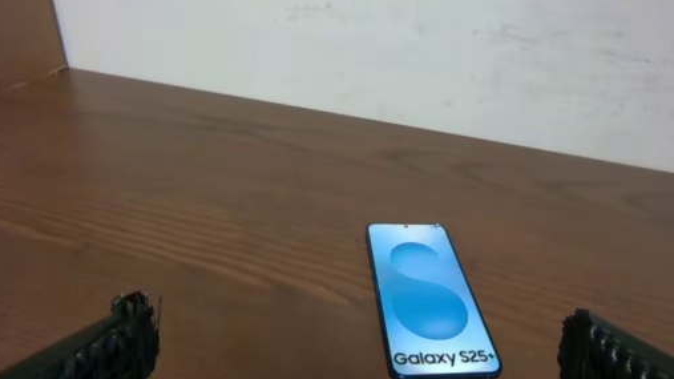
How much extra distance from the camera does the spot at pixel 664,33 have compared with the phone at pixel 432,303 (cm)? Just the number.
17
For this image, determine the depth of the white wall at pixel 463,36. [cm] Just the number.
54
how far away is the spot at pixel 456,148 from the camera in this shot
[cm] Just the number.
57
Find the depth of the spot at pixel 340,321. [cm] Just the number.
31
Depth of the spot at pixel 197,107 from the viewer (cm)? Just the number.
61
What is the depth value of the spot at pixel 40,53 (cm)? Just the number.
64
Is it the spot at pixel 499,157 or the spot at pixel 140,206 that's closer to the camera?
spot at pixel 140,206
